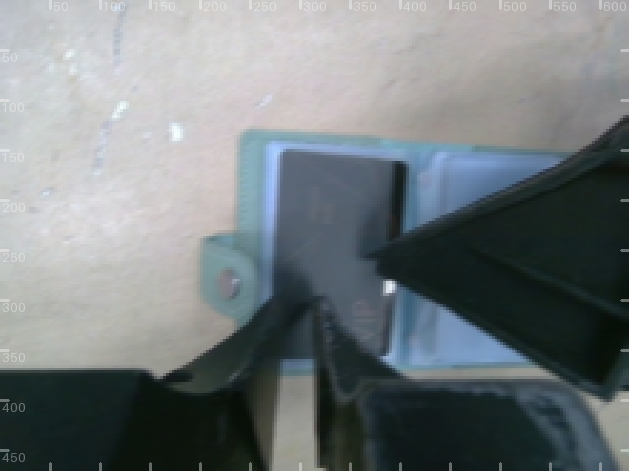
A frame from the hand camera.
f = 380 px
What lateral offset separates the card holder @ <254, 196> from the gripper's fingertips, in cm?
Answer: 1.8 cm to the left
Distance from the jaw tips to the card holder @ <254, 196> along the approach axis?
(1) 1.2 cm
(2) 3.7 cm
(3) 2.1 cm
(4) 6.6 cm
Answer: 2
